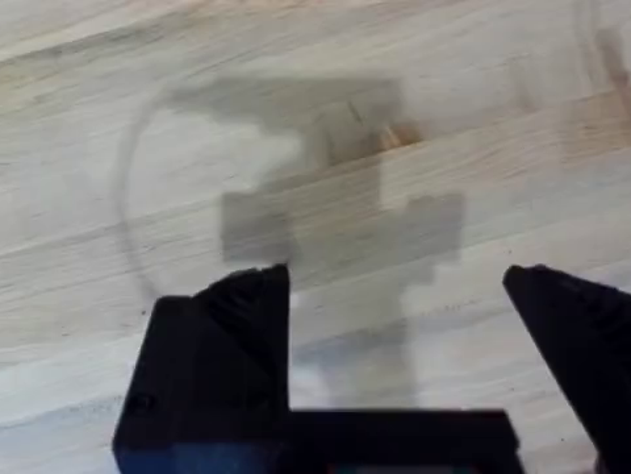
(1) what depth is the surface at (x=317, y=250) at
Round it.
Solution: Approx. 39 cm
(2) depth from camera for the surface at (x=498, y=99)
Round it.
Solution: Approx. 38 cm
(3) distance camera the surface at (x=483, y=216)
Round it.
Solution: Approx. 39 cm
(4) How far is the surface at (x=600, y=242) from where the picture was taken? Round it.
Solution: Approx. 41 cm
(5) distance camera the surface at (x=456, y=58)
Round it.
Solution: Approx. 37 cm
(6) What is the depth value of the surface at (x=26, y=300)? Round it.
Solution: Approx. 38 cm
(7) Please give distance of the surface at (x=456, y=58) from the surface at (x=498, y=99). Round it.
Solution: Approx. 5 cm
